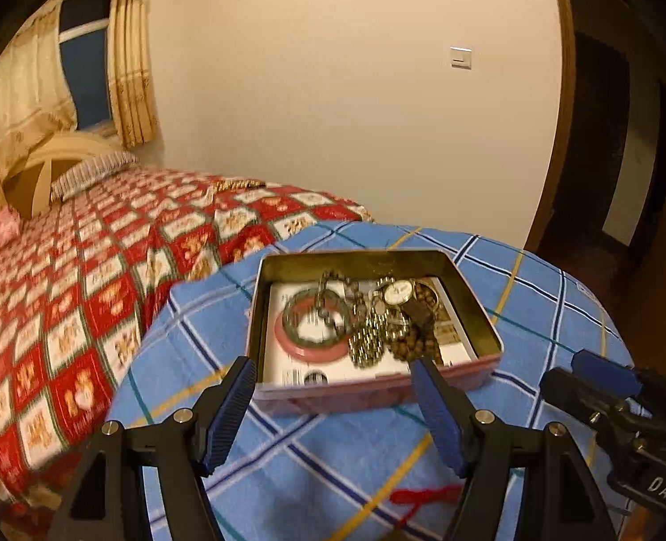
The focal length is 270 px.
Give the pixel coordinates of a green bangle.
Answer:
[294,312]

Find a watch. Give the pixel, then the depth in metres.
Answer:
[396, 291], 0.258 metres

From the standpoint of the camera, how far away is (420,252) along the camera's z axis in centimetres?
28.7

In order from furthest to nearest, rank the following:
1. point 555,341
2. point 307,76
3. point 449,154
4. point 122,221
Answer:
point 307,76 → point 449,154 → point 122,221 → point 555,341

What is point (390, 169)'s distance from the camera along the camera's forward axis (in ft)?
4.199

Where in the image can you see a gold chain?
(367, 341)

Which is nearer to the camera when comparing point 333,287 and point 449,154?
point 333,287

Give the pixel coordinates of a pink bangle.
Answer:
(305,352)

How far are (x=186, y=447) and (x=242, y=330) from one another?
191 mm

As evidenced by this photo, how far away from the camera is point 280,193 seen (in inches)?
22.58

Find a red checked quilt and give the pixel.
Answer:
(85, 294)

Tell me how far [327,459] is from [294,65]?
167.8 centimetres

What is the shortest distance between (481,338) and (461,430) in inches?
6.78

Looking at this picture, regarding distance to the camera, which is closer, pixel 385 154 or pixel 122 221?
pixel 122 221

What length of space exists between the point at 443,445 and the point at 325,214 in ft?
1.512

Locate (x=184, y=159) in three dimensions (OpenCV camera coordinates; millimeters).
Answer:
(-1245, -960, 1920)

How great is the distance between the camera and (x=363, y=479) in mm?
142

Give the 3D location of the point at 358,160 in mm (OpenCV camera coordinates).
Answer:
(133, -579, 1349)

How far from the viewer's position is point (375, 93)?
3.586 feet

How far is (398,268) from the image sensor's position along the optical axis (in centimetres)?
29.8

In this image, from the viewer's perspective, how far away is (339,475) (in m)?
0.145

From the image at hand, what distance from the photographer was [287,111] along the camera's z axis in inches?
55.46

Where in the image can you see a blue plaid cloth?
[329,462]
